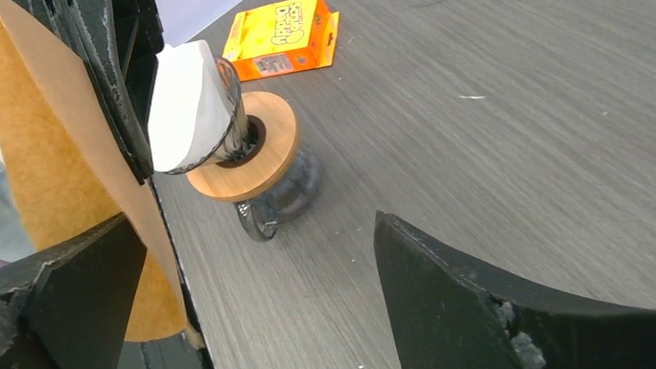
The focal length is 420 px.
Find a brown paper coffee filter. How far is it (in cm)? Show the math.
Location: (75, 186)
Edge pixels: (11, 186), (110, 132)
Size in pixels = √((110 - 11)² + (186 - 132)²) = 113 px
Actual size ≈ 3.6 cm
Depth = focal length · actual size / size in pixels = 420 · 3.6 / 113 = 13.4 cm
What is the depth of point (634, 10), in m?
0.408
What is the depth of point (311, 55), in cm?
53.8
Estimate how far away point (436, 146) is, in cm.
42.7
